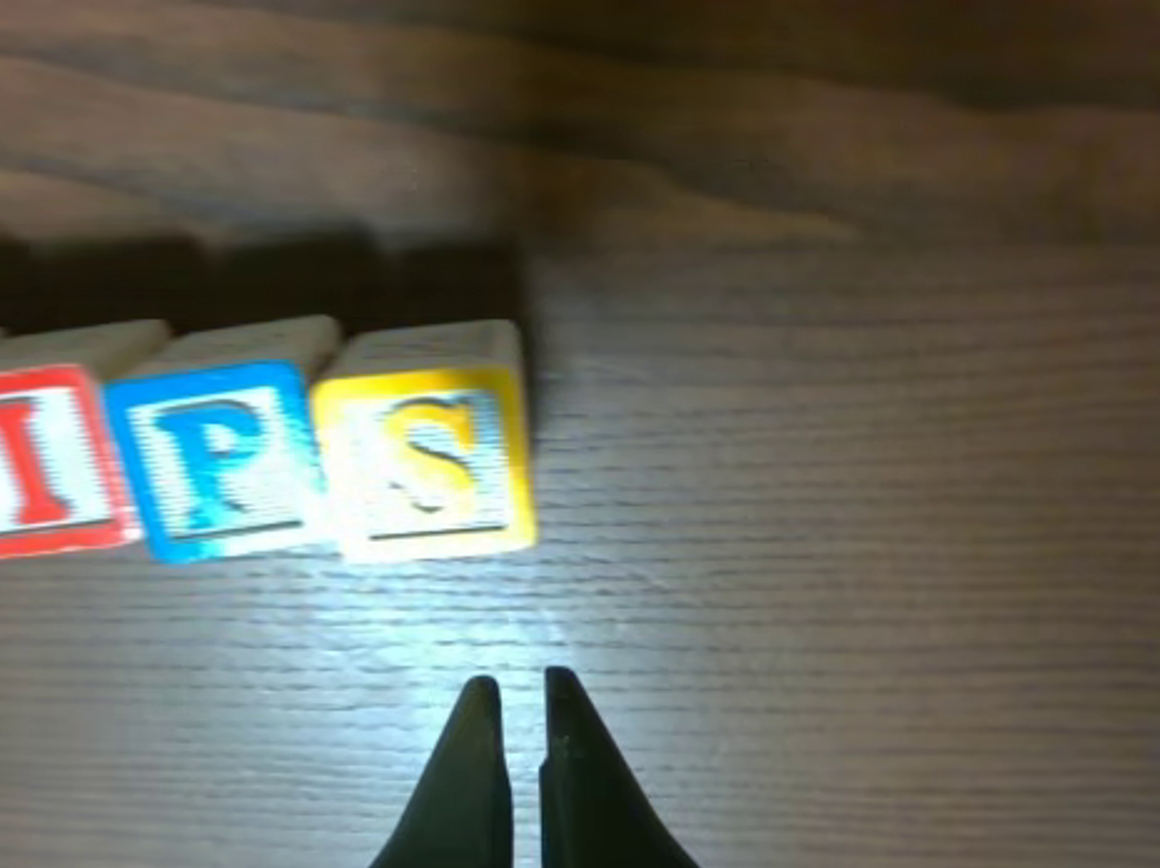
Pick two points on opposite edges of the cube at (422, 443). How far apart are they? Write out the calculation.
Physical size ≈ 3.0 cm
Opposite edges: (322, 453), (526, 433)
Size in pixels = √((526 − 322)² + (453 − 433)²) = 205 px
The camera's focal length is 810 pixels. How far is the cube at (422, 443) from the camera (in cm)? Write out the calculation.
Distance = focal length × physical size ÷ size in pixels = 810 × 3.0 ÷ 205 = 11.9 cm
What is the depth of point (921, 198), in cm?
13.4
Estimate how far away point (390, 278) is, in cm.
14.1
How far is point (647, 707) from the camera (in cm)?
17.1
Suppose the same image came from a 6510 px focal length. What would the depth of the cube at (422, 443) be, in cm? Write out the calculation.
Distance = focal length × physical size ÷ size in pixels = 6510 × 3.0 ÷ 205 = 95.3 cm
